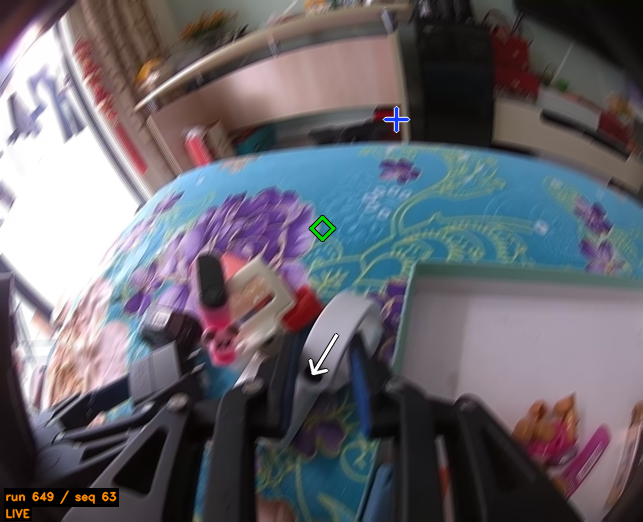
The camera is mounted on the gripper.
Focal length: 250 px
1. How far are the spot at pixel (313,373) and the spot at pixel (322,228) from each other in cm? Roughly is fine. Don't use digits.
Fourteen centimetres.
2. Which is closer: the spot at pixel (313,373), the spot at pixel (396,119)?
The spot at pixel (313,373).
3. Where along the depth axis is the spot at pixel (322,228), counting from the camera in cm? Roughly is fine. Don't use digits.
Twenty-two centimetres.
